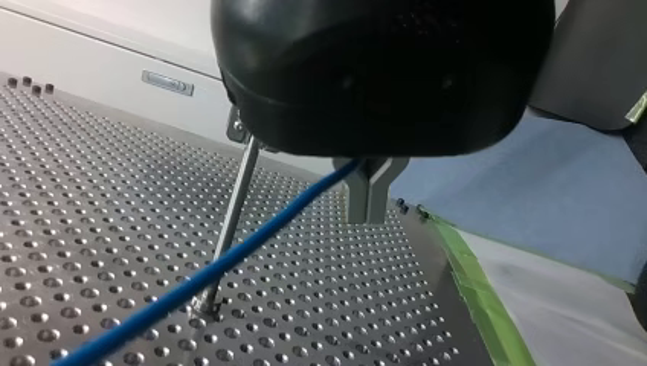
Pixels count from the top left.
The surface at (582, 54) lies at roughly 114 cm from the camera.
The estimated depth of the thin post at pixel (232, 214) from the camera is 26 cm.
Relative to the camera, the surface at (565, 336) sits at a depth of 43 cm.
Measured from the camera, the surface at (81, 208) is 34 cm away.
